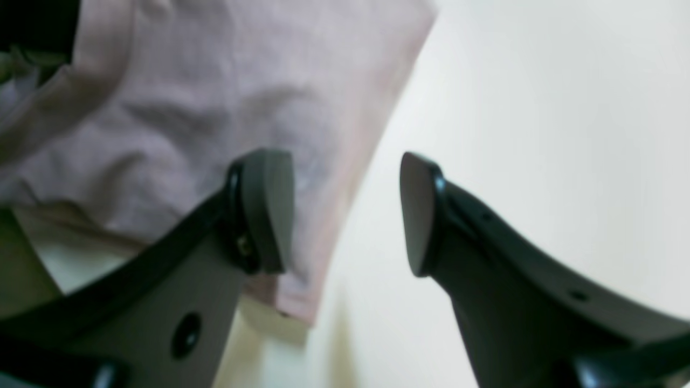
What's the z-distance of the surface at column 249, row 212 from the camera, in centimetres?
roughly 8.3 cm
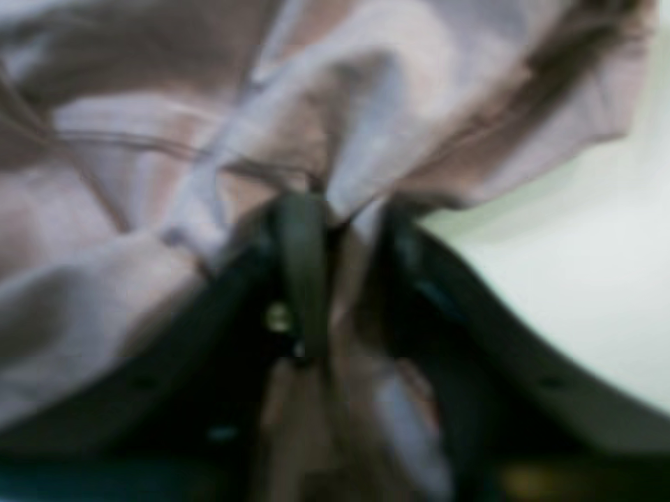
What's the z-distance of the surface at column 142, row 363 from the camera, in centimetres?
roughly 6.4 cm
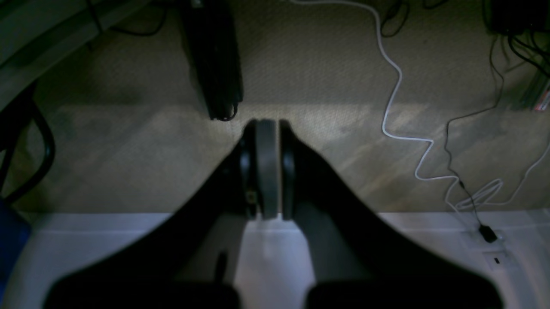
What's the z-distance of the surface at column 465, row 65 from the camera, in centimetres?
roughly 60.4 cm
